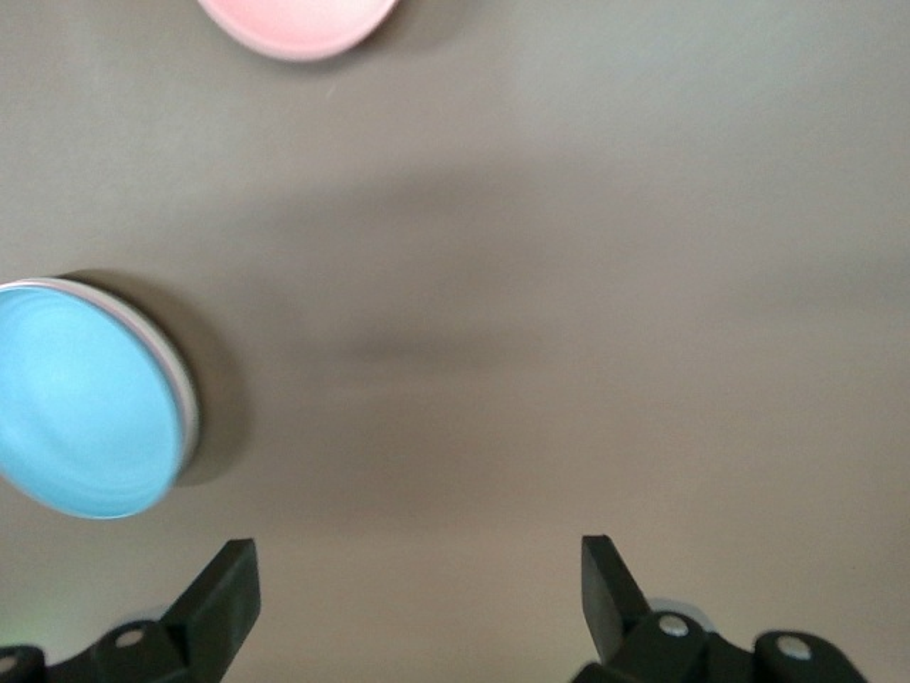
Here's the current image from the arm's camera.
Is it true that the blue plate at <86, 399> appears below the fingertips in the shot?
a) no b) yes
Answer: a
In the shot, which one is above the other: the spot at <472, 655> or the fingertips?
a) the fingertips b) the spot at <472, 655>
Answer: a
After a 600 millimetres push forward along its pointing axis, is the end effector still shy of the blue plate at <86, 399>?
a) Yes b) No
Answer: b
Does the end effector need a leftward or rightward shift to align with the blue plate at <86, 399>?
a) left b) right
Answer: a
